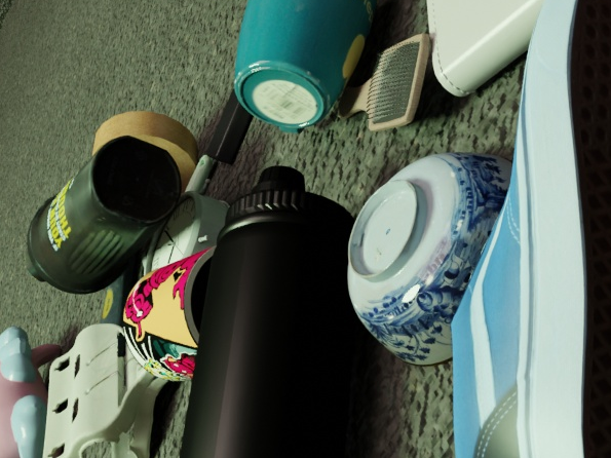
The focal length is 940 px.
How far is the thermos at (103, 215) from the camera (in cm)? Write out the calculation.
Edges: (168, 152), (40, 281)
Physical span parallel to the image plane ≈ 15.3 cm
Span in the image = √((168 − 40)² + (281 − 152)²) = 182 px
Distance = focal length × physical span ÷ span in the image = 940 × 15.3 ÷ 182 = 79.0 cm
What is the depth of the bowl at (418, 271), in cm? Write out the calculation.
Edges: (475, 153), (405, 362)
Physical span parallel to the image plane ≈ 11.1 cm
Span in the image = √((475 − 405)² + (362 − 153)²) = 220 px
Distance = focal length × physical span ÷ span in the image = 940 × 11.1 ÷ 220 = 47.4 cm
